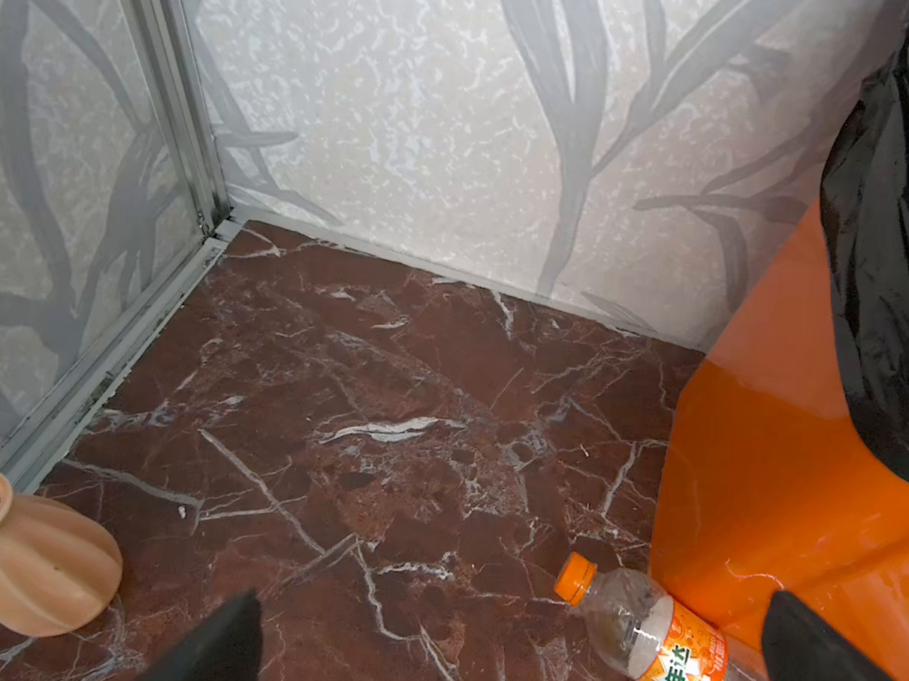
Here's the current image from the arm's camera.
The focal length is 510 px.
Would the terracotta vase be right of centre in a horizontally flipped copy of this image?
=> yes
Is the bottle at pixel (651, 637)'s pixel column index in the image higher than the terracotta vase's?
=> yes
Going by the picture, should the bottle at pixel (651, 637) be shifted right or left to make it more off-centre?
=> right
